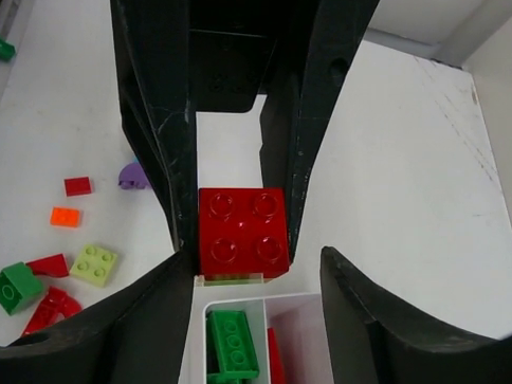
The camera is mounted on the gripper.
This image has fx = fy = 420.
Quick check: width of the red two-by-two brick at pixel (242, 220)?
Answer:
3.1 cm.
which of the green brick at pixel (17, 287) and the red two-by-two brick at pixel (242, 220) does the camera see from farther away
Answer:
The green brick.
Please compute the straight-line distance between the red two-by-two brick at pixel (242, 220) and the green brick at pixel (17, 287).
Answer:
28.7 cm.
